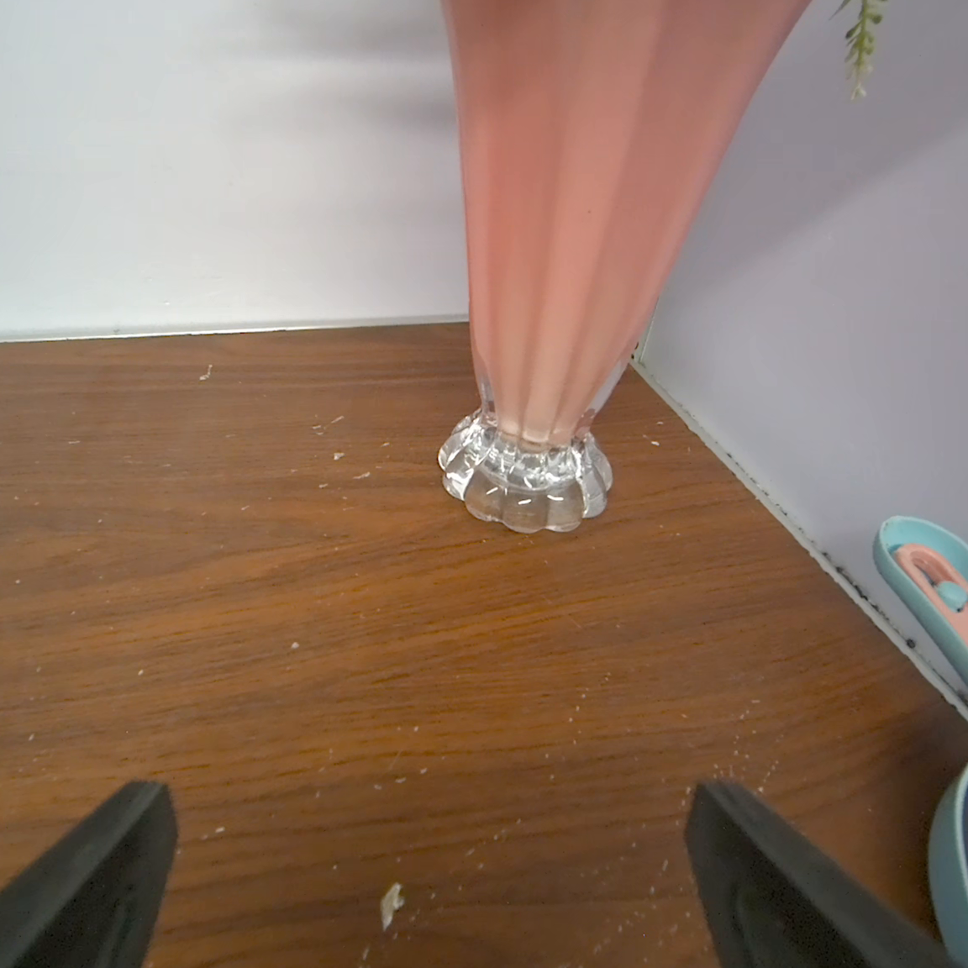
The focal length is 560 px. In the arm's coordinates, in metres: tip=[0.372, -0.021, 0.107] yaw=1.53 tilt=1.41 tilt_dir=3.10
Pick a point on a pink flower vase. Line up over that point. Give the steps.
Pink flower vase: pixel (607, 79)
Going straight down, the gripper lands: below the picture
Error right in the picture ≈ 0.049 m
Error up in the picture ≈ 0.140 m
Picture right, in the arm's axes = (cos(yaw), sin(yaw)) = (cos(1.53), sin(1.53)) = (0.041, 0.999)
Picture up, in the arm's axes = (-sin(yaw), cos(yaw)) = (-0.999, 0.041)
Move = error right * picture right + error up * picture up = 0.049 * (0.041, 0.999) + 0.140 * (-0.999, 0.041) = (-0.138, 0.055) m
Target = tip + move = (0.372, -0.021) + (-0.138, 0.055) = (0.234, 0.034) m
Distance to move = sqrt((-0.138)^2 + 0.055^2) = 0.149 m
Lined up before moving (within 0.02 m)? 0.149 >= 0.02, so no
